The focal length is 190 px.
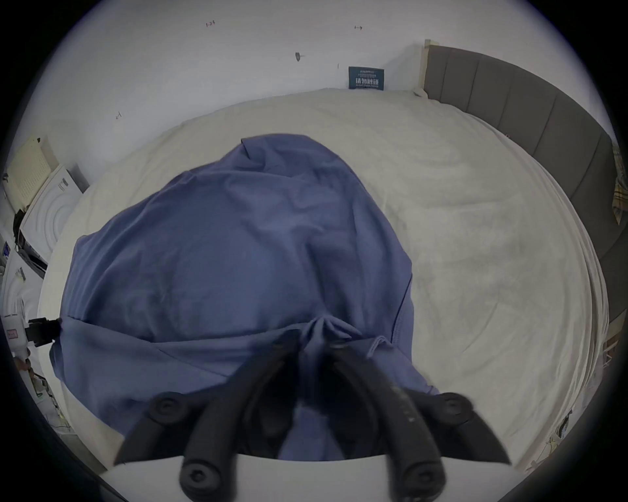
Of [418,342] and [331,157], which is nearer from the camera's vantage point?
[418,342]

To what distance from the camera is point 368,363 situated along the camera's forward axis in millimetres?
68

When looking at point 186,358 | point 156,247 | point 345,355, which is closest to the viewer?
point 345,355

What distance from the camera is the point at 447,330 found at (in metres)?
0.11

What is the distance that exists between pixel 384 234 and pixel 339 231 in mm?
36

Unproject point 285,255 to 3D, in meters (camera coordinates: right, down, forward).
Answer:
(-0.023, 0.003, 0.146)

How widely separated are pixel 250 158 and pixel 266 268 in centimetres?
13.9

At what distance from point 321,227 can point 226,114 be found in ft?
2.03

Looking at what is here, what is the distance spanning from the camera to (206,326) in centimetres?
12.3

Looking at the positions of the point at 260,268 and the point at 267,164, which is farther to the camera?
the point at 267,164

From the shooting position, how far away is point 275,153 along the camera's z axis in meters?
0.19

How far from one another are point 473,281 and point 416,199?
0.10 meters

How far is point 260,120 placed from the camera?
1.166 feet

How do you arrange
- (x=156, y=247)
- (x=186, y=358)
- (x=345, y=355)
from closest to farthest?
(x=345, y=355), (x=186, y=358), (x=156, y=247)

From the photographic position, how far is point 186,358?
0.11 m

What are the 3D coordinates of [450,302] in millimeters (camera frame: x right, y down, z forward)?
(110, 41, 121)

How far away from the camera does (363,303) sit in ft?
0.40

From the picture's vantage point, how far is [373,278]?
12.9 cm

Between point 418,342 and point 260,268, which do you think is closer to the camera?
point 418,342

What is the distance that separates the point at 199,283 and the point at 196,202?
0.316ft

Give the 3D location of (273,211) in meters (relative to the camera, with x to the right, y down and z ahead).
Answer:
(-0.037, -0.036, 0.162)

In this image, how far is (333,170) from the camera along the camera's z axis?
7.08 inches

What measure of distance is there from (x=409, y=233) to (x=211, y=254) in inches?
7.20
